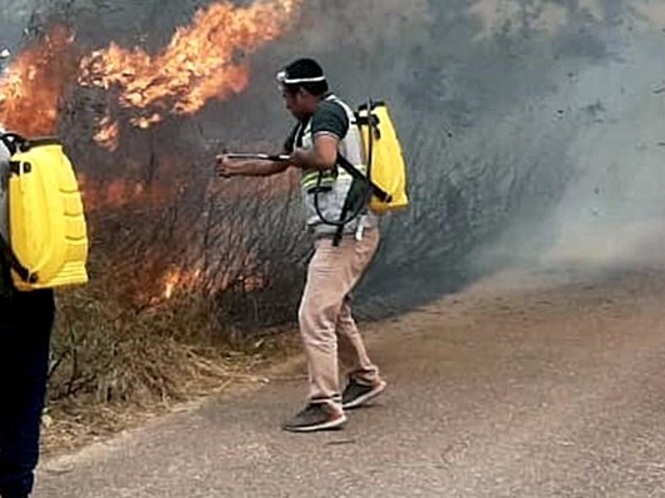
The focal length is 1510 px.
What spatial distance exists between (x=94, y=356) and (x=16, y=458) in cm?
183

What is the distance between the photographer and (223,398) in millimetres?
7077

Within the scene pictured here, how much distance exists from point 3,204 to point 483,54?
9446 mm

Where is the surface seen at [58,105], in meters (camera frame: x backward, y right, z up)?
(-8.46, -1.53, 0.80)

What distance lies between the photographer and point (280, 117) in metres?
10.4

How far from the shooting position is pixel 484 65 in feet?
45.4

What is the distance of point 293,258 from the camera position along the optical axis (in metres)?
8.64

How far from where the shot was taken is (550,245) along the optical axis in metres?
13.4

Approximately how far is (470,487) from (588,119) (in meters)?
10.6

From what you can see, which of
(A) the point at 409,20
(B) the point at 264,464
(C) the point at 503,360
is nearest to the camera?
(B) the point at 264,464

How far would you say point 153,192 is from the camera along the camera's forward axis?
825cm

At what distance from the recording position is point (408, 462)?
5.87 metres

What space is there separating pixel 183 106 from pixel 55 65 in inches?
31.8

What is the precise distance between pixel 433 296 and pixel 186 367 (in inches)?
134

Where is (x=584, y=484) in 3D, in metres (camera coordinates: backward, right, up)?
(-5.54, 0.92, -0.87)

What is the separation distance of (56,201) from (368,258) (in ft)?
6.81

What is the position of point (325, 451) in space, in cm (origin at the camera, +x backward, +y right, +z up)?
(-606, -3, -81)

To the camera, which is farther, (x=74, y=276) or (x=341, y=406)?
(x=341, y=406)

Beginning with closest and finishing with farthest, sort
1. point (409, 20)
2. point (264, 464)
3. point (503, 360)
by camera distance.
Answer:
point (264, 464)
point (503, 360)
point (409, 20)

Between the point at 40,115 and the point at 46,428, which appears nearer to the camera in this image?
the point at 46,428

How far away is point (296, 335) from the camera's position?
28.3 feet

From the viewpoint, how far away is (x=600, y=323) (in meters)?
9.14

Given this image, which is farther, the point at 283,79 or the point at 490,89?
the point at 490,89
